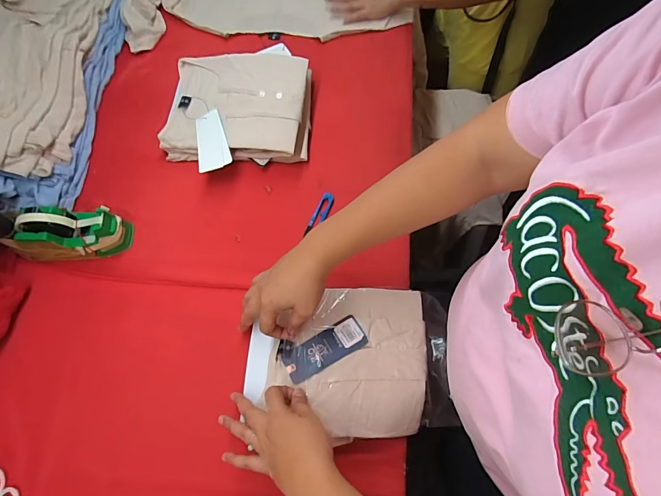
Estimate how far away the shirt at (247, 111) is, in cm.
70.0
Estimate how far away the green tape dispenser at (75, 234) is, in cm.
60.0
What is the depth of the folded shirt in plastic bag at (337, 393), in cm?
54.1
